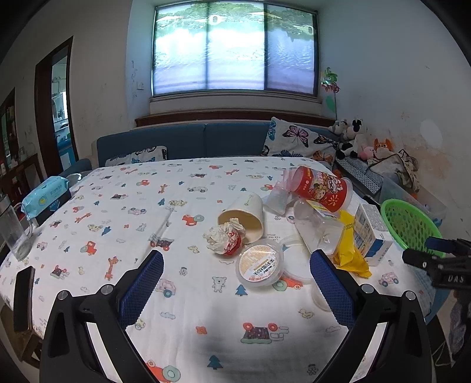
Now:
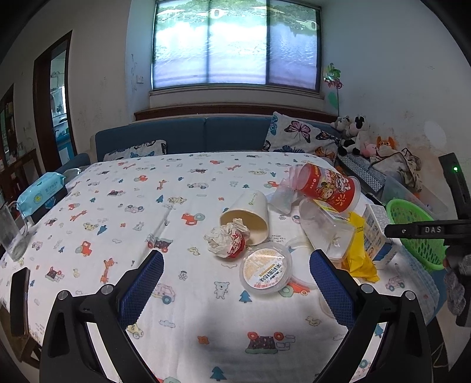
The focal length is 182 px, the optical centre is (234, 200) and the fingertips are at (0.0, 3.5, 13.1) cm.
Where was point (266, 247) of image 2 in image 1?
[260, 244]
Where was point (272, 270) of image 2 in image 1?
[266, 265]
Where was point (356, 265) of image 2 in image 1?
[346, 260]
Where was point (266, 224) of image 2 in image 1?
[261, 224]
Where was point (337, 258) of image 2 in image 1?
[328, 254]
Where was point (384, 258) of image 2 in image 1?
[376, 254]
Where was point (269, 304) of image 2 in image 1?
[263, 297]
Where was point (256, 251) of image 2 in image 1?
[251, 248]
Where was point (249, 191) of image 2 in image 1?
[246, 193]
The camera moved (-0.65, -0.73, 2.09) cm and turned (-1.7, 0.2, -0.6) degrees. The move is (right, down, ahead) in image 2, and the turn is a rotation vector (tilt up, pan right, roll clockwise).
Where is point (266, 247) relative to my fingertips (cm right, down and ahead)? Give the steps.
In image 1: (260, 244)
Lens distortion: small
With the camera's turn undone = (260, 244) rotated by (1.7, -0.2, 0.6) degrees = (259, 239)
Disparity in y = 239 − 247 = -8 px, too small to triangulate
Depth by eye ≈ 22.8 cm
Right of the camera ≈ 4.1 cm
Down from the camera ≈ 6.1 cm
Offset = (right, down, depth) − fingertips = (4.1, 6.1, 22.8) − (0.0, 3.5, 13.1) = (4.1, 2.6, 9.7) cm
If I closed now, would that point be between the fingertips? no
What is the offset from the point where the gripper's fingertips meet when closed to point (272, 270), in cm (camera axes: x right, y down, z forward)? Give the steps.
In image 1: (266, 265)
Lens distortion: too large to triangulate
Depth by eye ≈ 20.5 cm
Right of the camera ≈ 4.6 cm
Down from the camera ≈ 8.5 cm
Offset = (right, down, depth) − fingertips = (4.6, 8.5, 20.5) − (0.0, 3.5, 13.1) = (4.6, 5.0, 7.4) cm
If I closed now, would that point be between the fingertips? no
